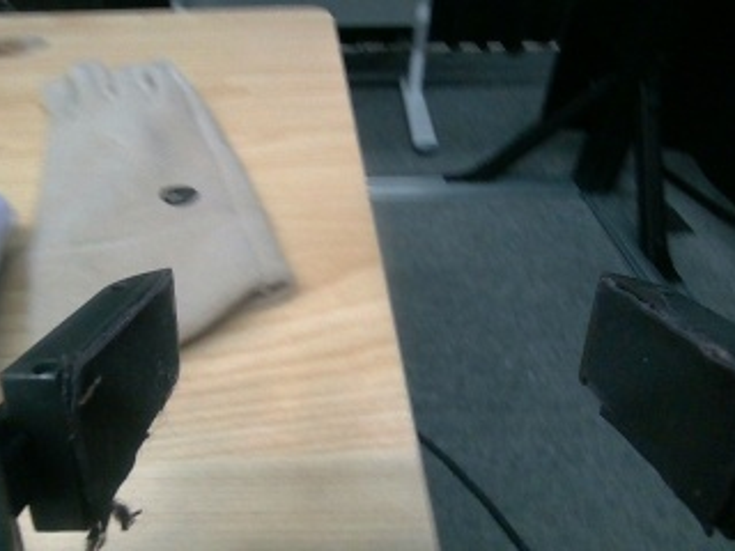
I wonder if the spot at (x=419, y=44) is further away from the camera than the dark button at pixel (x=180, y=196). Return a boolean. True
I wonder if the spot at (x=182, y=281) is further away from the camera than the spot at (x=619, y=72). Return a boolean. False
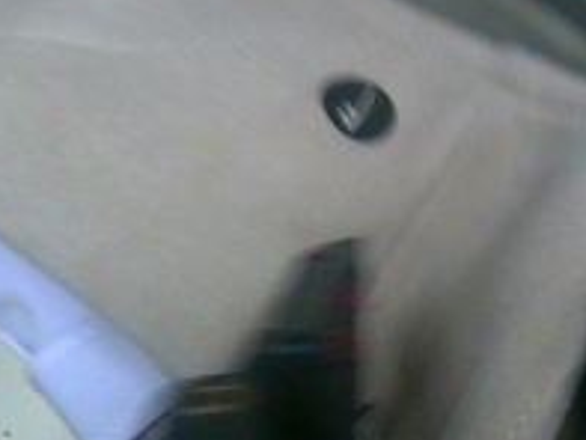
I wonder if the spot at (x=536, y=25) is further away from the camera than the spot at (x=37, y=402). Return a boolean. False
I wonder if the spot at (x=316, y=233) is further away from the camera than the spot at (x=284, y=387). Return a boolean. True
